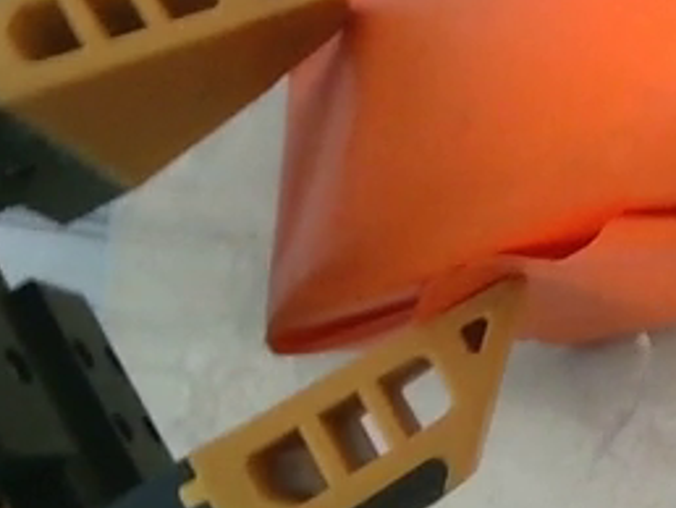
Distance, the spot at pixel 124,307 to the spot at pixel 370,299?
(A) 13.4 inches (B) 20.0 inches

B

Distance, the spot at pixel 431,3 to the spot at pixel 451,383?
(A) 5.0 inches (B) 7.2 inches (C) 3.4 inches (D) 2.3 inches

D

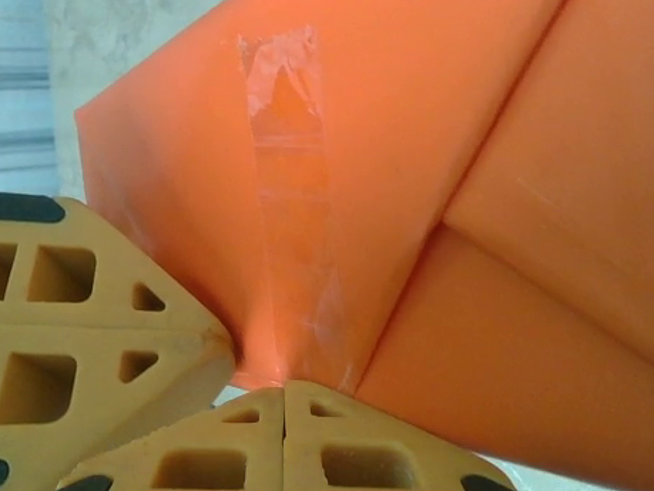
Distance, the spot at pixel 358,185 to the spot at pixel 419,380?
(A) 1.7 inches (B) 1.0 inches

B

Distance, the spot at pixel 161,286 to the spot at pixel 143,207?
(A) 1.1 inches (B) 7.3 inches (C) 3.8 inches (D) 2.0 inches

A

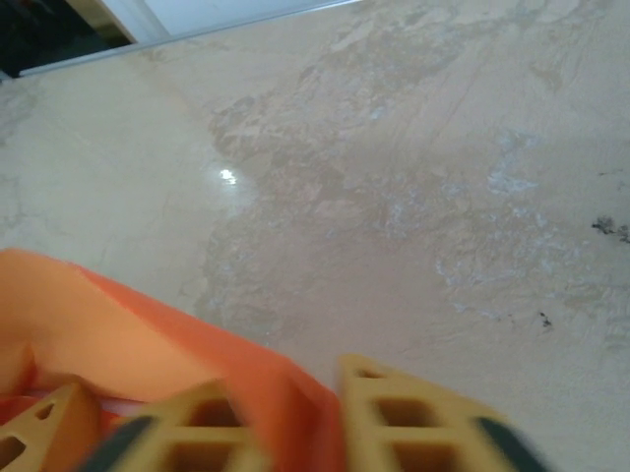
Distance, the spot at pixel 598,119 to the spot at pixel 554,228?
(A) 3.5 inches (B) 6.3 inches (C) 2.0 inches (D) 11.1 inches

A

Distance, the spot at pixel 330,240 to the spot at pixel 437,252?
(A) 5.5 inches (B) 3.2 inches

B

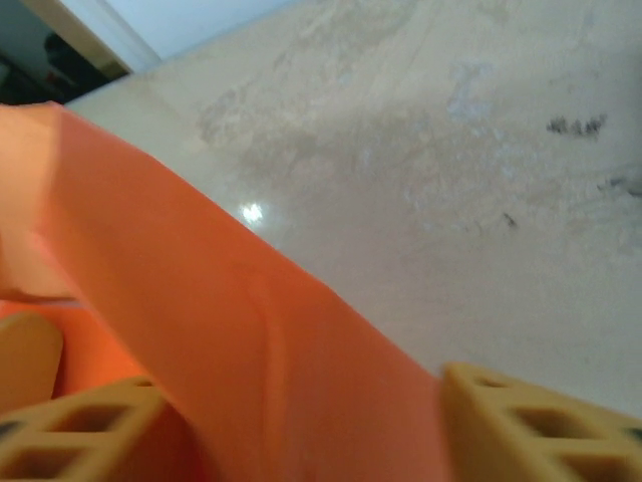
Distance, the spot at pixel 464,66 to the spot at pixel 457,64?

0.3 inches

Distance, the spot at pixel 441,243 to the spot at pixel 265,230?
(A) 3.2 inches (B) 5.6 inches (C) 1.8 inches

B

